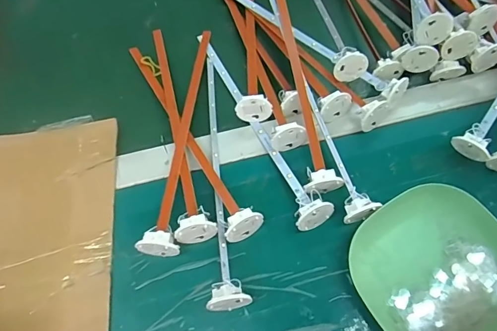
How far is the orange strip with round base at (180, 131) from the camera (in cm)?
42.5
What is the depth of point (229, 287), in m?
0.387
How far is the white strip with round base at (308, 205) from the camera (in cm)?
43.0
